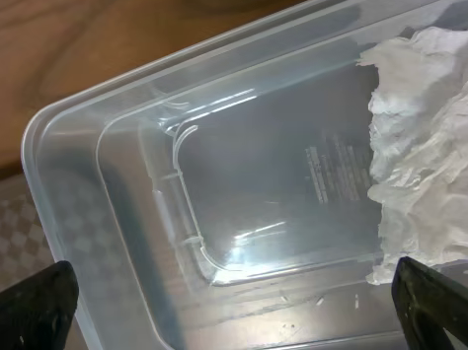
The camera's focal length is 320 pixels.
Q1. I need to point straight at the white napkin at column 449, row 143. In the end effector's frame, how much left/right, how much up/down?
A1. right 10.5 centimeters, up 2.0 centimeters

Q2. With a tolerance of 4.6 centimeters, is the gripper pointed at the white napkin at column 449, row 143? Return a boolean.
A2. false

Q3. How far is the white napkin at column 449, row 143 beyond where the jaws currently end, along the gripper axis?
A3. 7.2 centimeters

